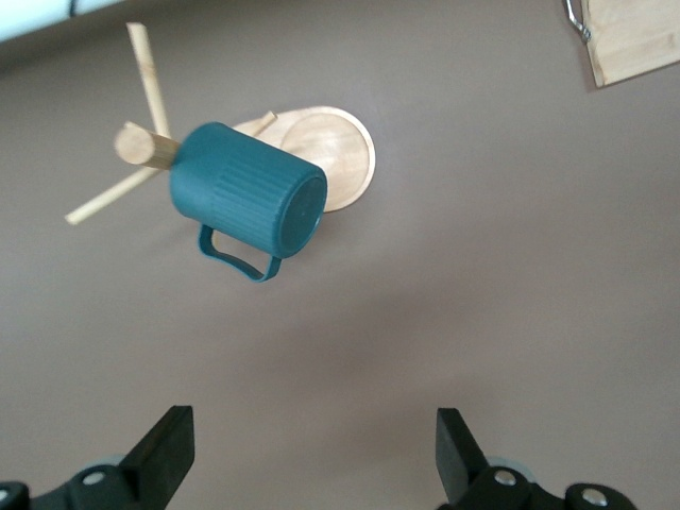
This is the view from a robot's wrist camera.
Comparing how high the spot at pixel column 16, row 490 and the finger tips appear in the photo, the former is lower.
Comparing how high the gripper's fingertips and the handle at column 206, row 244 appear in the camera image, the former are lower.
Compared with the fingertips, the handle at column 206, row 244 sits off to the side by 0.126m to the left.
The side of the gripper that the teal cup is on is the left.
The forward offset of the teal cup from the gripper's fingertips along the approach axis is 0.143m.
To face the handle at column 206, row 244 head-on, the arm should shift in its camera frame up.
